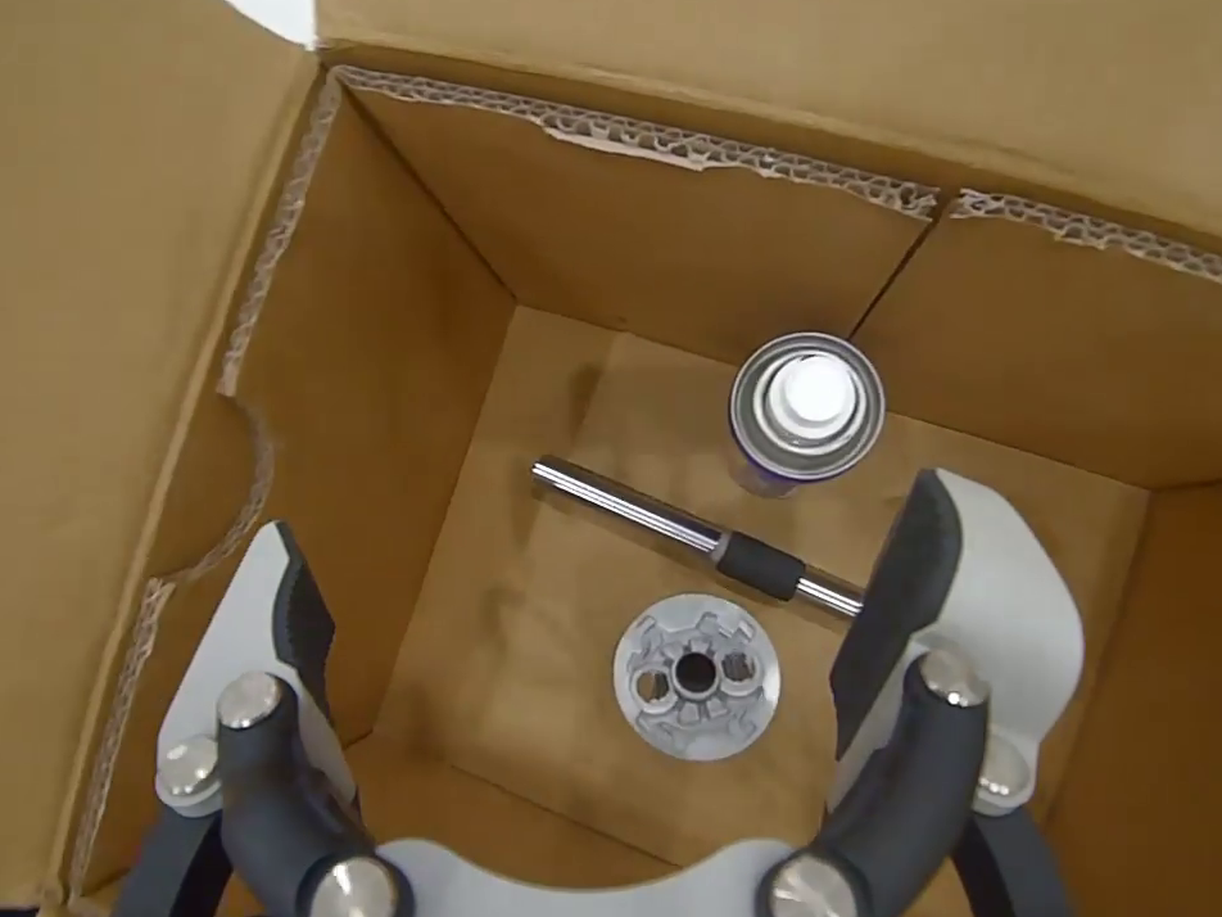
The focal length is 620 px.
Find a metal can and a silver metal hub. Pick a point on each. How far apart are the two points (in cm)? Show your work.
Metal can: at (808, 400), depth ≈ 16.5 cm
Silver metal hub: at (693, 668), depth ≈ 22.1 cm
Offset across the image ≈ 9.3 cm
Depth offset = 22.1 - 16.5 = 5.6 cm
Total distance = √(offset across the image² + depth offset²) = √(9.3² + 5.6²) = 10.9 cm
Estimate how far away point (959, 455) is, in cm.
26.1
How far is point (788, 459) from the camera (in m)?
0.176
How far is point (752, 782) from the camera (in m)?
0.262
